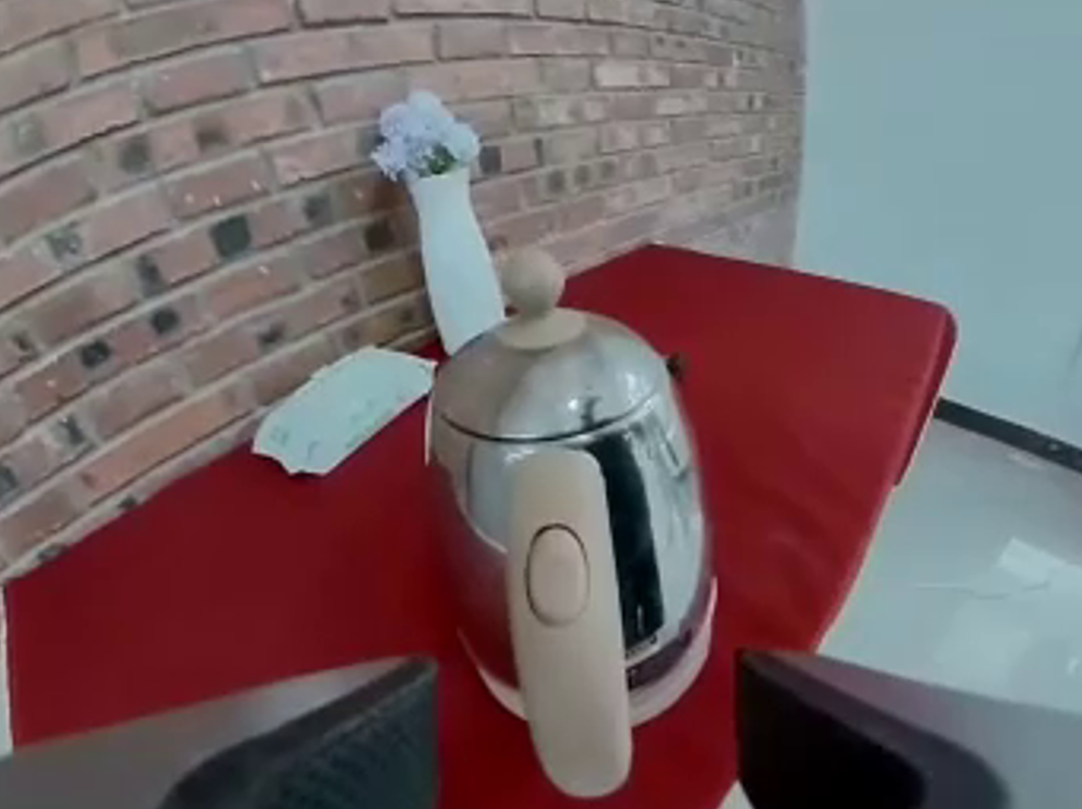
how far away is the cream handle from the camera in this shot
In inches, please.
=> approx. 5.1in
Do you think the folded white cloth or the white vase is closer to the camera?
=> the folded white cloth
how wide would u say the cream handle is
In inches, please.
=> approx. 1.3in
